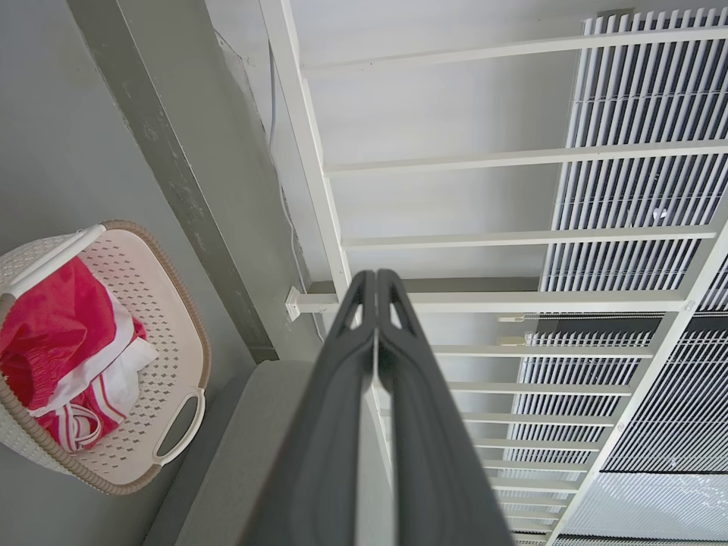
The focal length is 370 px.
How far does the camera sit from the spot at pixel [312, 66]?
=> About 634 millimetres.
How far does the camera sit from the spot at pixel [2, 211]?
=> About 411 millimetres.
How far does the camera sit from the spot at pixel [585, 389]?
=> About 1152 millimetres.
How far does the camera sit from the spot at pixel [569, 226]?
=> About 837 millimetres.
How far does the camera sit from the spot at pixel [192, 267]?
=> About 751 millimetres.
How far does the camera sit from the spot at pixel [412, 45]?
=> About 779 millimetres.
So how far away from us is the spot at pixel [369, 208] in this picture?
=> Roughly 1056 millimetres.
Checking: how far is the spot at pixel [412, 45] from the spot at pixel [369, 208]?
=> Roughly 421 millimetres in a straight line.
